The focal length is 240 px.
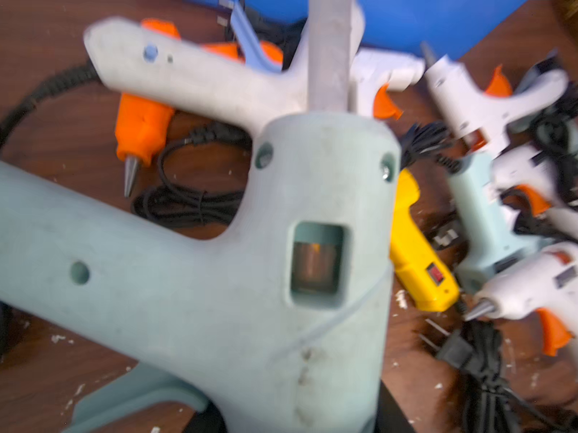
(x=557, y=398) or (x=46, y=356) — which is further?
(x=557, y=398)

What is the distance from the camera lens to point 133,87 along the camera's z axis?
0.142 m

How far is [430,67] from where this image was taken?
254mm

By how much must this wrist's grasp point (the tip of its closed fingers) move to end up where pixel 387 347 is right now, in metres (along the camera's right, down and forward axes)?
(0.075, 0.037, 0.088)

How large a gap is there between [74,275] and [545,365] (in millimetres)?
338

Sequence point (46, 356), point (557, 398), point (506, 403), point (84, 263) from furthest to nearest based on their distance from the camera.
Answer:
point (557, 398)
point (506, 403)
point (46, 356)
point (84, 263)

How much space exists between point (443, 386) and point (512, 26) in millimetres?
435

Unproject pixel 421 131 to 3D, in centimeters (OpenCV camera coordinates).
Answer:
(10.2, -6.0, 19.2)

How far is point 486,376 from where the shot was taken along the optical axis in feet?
0.545

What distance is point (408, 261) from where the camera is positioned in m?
0.178

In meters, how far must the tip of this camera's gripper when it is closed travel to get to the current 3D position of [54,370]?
0.133

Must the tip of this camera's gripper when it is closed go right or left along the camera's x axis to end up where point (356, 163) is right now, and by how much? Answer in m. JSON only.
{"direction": "right", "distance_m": 0.017}

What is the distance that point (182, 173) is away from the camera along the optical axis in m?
0.179

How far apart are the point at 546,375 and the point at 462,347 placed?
0.114 metres

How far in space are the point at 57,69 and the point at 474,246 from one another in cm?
34.2

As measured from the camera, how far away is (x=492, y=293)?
0.169m

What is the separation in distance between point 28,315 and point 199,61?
166 millimetres

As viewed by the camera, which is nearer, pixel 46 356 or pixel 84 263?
pixel 84 263

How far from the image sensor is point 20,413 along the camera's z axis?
11.7cm

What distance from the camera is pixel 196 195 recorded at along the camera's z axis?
5.97 inches

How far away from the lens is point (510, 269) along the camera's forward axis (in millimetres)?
183

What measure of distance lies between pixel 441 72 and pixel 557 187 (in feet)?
0.512

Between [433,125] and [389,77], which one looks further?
[389,77]

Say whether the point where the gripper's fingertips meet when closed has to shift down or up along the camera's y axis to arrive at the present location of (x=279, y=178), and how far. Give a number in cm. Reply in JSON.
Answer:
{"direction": "up", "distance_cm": 6.5}

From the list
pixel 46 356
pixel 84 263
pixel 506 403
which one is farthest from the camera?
pixel 506 403

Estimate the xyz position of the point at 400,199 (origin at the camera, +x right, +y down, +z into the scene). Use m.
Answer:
(0.083, -0.011, 0.184)

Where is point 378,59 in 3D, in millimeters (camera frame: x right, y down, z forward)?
(80, -130, 227)
